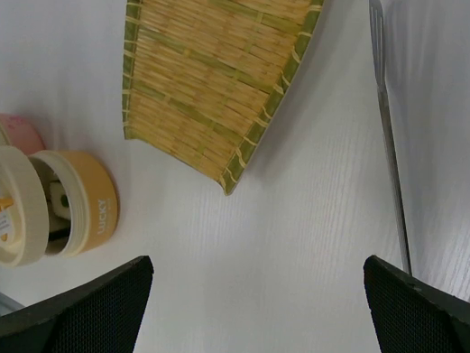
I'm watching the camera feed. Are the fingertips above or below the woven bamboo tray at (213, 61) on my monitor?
Below
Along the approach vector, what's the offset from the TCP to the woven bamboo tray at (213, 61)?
20.3 centimeters
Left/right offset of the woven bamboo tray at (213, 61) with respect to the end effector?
Left by 3.7 centimeters
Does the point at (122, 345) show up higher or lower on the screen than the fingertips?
Lower
